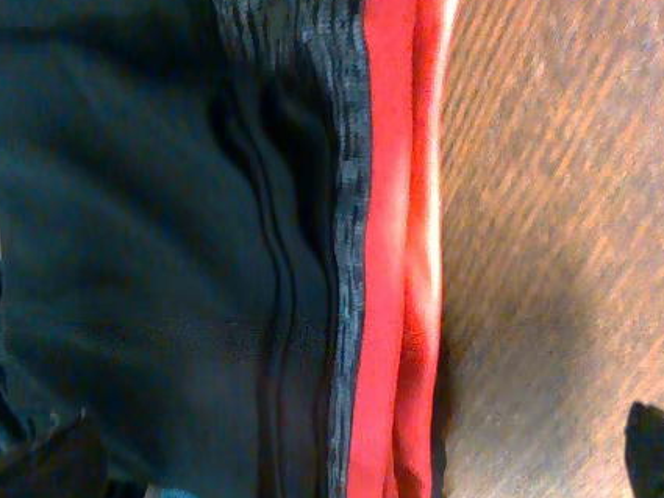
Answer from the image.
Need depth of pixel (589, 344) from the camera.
About 121mm.
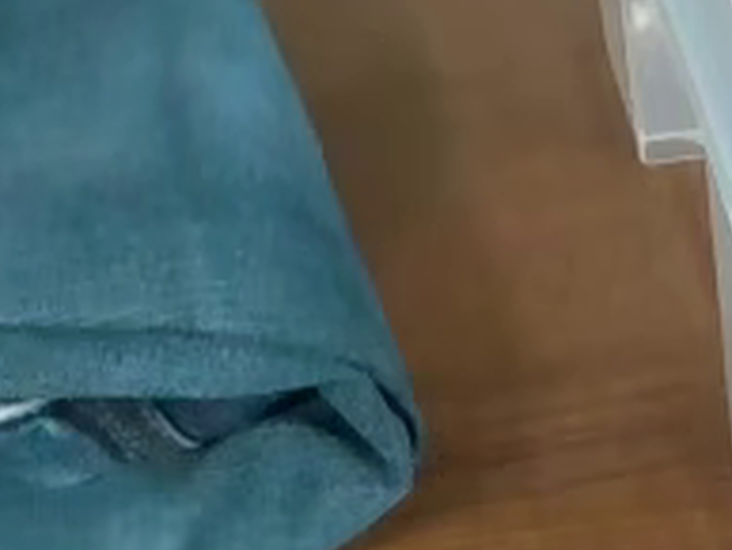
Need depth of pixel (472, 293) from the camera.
About 322mm.
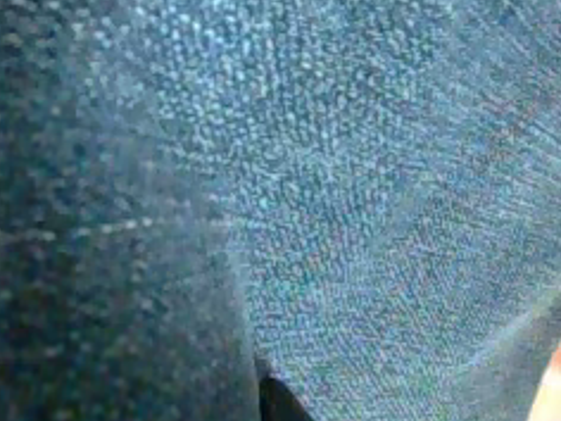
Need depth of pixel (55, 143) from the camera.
About 68mm.
